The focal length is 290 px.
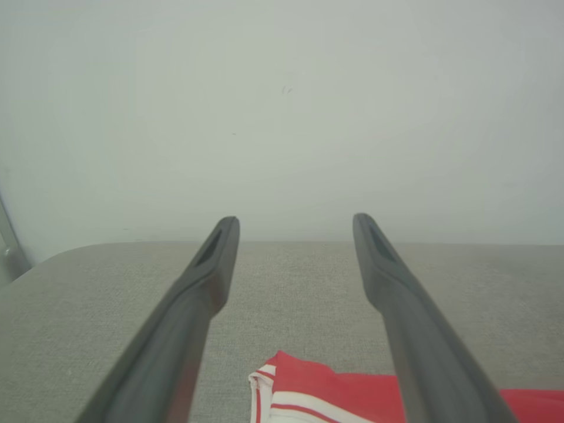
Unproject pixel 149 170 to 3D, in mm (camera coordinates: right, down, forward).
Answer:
(-288, -91, 653)

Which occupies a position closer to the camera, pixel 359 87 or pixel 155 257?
pixel 155 257

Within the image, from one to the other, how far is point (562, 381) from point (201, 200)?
65.2cm

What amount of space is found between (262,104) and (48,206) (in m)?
0.556

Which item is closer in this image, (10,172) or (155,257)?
(155,257)

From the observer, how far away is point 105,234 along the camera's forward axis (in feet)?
2.384

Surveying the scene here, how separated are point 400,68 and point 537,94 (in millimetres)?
315

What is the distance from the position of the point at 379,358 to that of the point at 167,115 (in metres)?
0.575

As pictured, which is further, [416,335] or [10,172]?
[10,172]

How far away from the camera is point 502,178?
628 millimetres

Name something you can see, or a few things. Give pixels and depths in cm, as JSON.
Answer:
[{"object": "pale wall", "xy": [311, 117], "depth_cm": 59.3}, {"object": "garment", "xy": [311, 388], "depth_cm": 25.4}, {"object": "counter", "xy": [288, 276], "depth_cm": 41.2}]

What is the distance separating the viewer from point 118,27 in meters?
0.545

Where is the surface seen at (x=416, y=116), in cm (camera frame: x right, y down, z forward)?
(28.5, -20.3, 58.1)

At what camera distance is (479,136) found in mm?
592

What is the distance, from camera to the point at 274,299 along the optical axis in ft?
1.202

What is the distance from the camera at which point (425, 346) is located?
0.193 feet

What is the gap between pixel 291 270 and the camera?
1.399 ft

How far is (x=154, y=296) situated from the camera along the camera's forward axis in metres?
0.379
